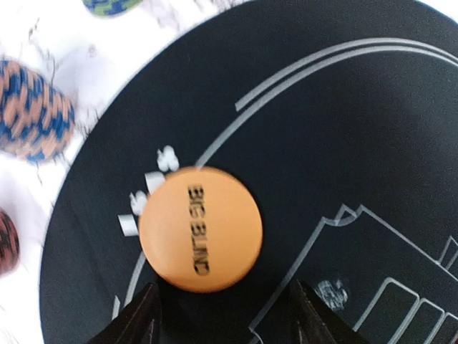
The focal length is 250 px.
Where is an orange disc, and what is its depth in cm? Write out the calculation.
Location: (201, 225)
Edge pixels: (156, 190), (247, 271)
Size in pixels = sqrt((247 - 156)^2 + (271 - 190)^2) = 122 px
True size ≈ 4.9 cm
Depth = focal length * true size / size in pixels = 250 * 4.9 / 122 = 10.0 cm
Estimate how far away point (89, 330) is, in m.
0.093
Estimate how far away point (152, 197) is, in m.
0.097
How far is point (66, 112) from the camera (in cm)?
9.7
